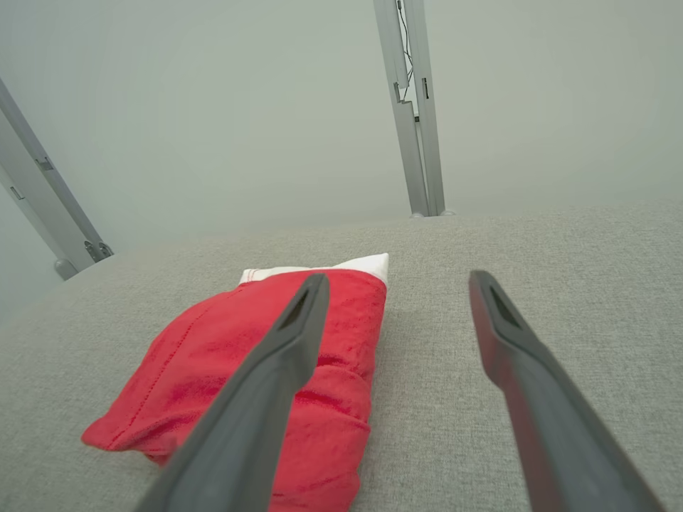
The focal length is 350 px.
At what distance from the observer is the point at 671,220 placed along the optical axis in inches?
11.86

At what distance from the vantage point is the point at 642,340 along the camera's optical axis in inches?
7.86

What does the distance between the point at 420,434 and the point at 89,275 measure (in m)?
0.58

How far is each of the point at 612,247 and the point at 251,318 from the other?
12.13 inches

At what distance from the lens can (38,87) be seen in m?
0.92

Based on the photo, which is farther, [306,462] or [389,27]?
[389,27]

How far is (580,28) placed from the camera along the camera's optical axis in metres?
0.49

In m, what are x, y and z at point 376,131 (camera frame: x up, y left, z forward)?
(0.249, -0.070, 0.692)

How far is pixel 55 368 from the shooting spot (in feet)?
1.18

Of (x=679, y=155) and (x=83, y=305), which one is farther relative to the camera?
(x=679, y=155)

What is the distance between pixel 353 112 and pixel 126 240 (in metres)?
0.83

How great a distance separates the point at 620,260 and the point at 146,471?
0.38m

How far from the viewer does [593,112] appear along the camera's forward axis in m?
0.54

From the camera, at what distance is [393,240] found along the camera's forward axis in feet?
1.32

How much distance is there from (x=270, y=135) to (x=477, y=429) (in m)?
0.72

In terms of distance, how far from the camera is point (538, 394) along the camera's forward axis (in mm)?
64

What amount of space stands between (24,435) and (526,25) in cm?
77.8

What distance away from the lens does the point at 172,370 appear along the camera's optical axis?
21.8 cm

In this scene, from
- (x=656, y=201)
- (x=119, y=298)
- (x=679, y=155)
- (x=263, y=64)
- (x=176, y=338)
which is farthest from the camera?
(x=263, y=64)

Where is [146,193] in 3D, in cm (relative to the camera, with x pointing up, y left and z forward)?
(16.7, 51.2, 98.9)

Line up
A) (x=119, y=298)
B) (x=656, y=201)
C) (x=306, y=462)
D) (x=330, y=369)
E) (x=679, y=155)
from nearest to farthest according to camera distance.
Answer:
1. (x=306, y=462)
2. (x=330, y=369)
3. (x=656, y=201)
4. (x=119, y=298)
5. (x=679, y=155)

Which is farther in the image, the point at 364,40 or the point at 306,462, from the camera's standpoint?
the point at 364,40

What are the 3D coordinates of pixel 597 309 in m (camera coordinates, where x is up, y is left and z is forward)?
(-0.039, -0.184, 0.229)
